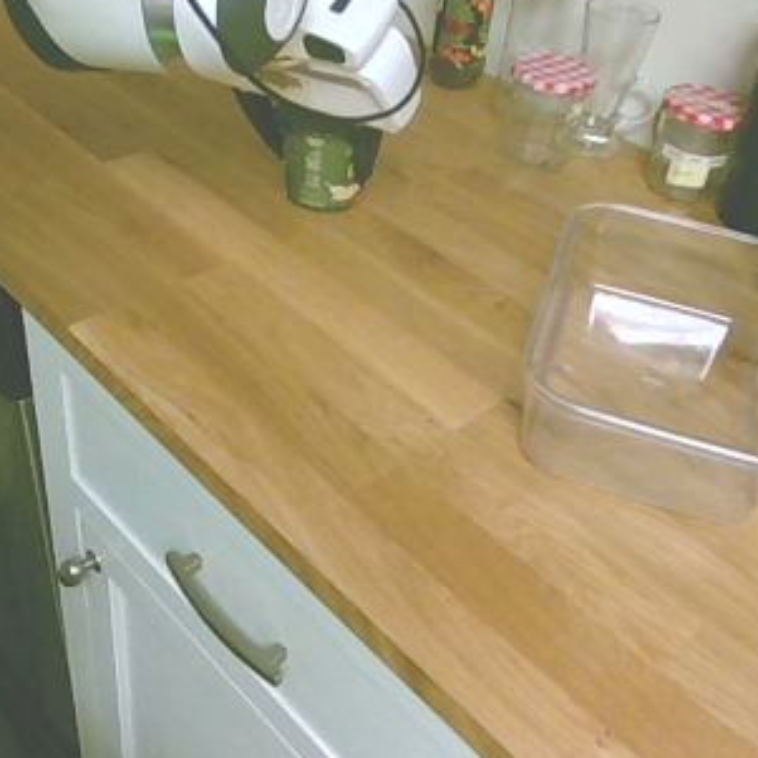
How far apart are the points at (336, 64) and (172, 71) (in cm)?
13.8
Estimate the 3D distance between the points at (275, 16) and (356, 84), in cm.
15.0
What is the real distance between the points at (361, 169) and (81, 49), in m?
0.294
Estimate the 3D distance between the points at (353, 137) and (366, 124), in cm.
2.7
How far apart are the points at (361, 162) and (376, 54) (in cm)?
14.3
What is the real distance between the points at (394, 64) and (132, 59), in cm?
19.6
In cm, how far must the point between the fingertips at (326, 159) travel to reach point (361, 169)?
5.1
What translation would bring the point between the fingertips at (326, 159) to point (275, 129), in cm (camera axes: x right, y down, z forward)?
-4.3, -2.3, -1.8
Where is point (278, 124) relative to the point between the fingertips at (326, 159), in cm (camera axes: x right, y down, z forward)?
-4.1, -2.8, -1.7
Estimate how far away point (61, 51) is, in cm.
61.8
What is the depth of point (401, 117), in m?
0.738
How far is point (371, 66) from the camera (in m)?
0.697
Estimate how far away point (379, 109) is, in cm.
74.1
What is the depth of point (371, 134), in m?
0.801
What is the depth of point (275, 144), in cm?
87.6
